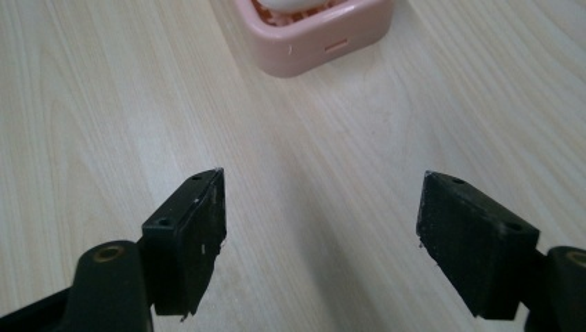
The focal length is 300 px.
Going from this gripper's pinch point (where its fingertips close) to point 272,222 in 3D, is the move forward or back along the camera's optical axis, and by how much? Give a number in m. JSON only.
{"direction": "forward", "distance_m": 0.045}

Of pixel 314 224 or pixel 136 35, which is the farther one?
pixel 136 35

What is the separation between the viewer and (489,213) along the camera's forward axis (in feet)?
0.227

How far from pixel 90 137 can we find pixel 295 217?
132 millimetres

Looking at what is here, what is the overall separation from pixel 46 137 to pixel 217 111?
0.353ft

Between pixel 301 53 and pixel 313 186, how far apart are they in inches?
2.78

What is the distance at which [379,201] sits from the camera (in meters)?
0.156

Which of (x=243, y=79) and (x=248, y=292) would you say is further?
(x=243, y=79)

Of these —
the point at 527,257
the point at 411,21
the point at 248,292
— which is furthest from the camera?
the point at 411,21

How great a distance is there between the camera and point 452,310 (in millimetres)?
142

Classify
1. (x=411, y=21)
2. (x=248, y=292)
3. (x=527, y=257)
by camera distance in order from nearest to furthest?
(x=527, y=257), (x=248, y=292), (x=411, y=21)

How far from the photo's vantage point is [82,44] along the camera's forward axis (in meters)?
0.196

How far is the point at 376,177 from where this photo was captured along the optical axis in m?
0.158

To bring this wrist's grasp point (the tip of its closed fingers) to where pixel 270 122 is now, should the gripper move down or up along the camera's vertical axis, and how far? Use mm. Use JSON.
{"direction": "up", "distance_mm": 31}

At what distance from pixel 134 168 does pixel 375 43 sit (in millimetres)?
157

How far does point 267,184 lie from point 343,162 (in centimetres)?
4.3

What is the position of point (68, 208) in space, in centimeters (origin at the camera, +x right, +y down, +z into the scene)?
(-12.7, 2.4, 16.9)

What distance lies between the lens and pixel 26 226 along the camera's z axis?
0.169 m

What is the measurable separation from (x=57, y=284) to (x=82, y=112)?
9.9 centimetres

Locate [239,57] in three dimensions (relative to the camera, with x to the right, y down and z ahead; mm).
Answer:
(-32, -66, 182)

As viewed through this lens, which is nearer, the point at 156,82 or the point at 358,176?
the point at 358,176

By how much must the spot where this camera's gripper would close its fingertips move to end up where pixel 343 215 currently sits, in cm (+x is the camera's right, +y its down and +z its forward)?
(1.8, 1.9, 4.3)

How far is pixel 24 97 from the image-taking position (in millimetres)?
190

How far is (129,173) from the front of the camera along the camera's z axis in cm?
17.1

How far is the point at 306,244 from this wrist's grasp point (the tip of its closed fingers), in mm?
53

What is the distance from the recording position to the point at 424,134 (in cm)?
16.2

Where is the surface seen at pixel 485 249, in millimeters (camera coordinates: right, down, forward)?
(44, 19, 68)
